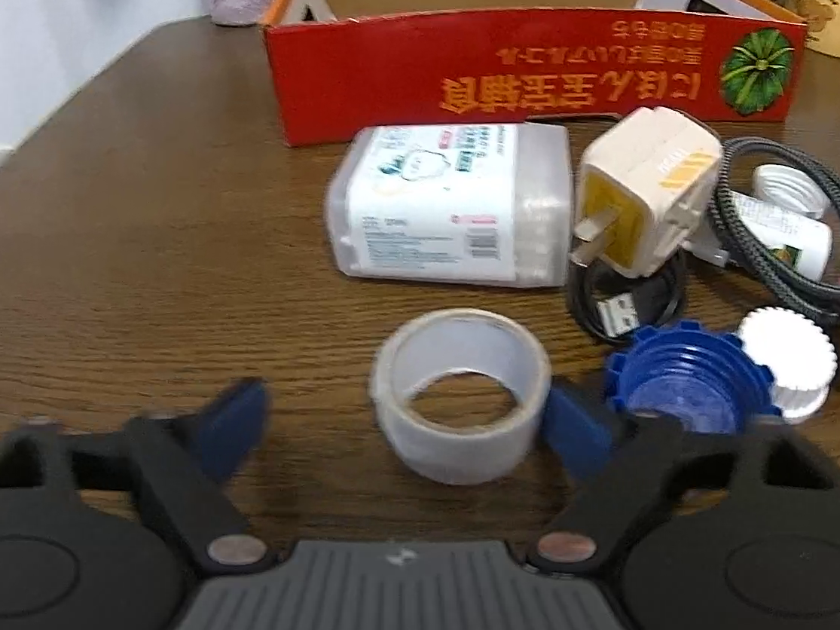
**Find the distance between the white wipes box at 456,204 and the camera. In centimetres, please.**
18.2cm, roughly.

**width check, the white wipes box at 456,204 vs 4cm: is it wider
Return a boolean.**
True

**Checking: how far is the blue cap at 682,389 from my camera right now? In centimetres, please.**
Estimated at 15.0cm.

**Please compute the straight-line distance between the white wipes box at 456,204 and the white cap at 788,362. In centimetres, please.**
Around 12.2cm.

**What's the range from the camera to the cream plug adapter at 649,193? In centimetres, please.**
Maybe 15.4cm.

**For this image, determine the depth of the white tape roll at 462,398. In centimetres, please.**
Roughly 16.8cm.

